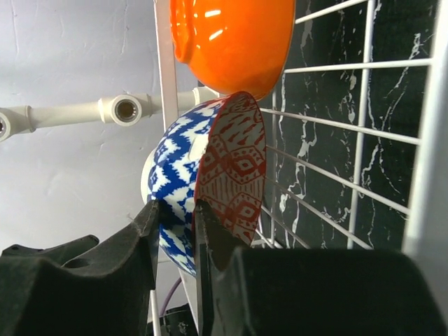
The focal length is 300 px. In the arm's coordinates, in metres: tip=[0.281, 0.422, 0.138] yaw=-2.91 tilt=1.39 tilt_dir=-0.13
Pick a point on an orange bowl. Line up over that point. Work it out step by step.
Orange bowl: pixel (229, 33)
Spot straight below the gripper: (392, 179)
Gap right in the image ≈ -0.062 m
Gap up in the image ≈ 0.072 m
Image right, in the arm's axes = (cos(yaw), sin(yaw)) = (cos(-2.91), sin(-2.91)) = (-0.973, -0.230)
Image up, in the arm's axes = (-sin(yaw), cos(yaw)) = (0.230, -0.973)
Move = gap right * image right + gap up * image up = -0.062 * (-0.973, -0.230) + 0.072 * (0.230, -0.973) = (0.077, -0.056) m
Goal = tip + move = (0.281, 0.422) + (0.077, -0.056) = (0.358, 0.366) m
Distance to move = sqrt(0.077^2 + (-0.056)^2) = 0.095 m
Lined up before moving (within 0.02 m)? 0.095 >= 0.02, so no
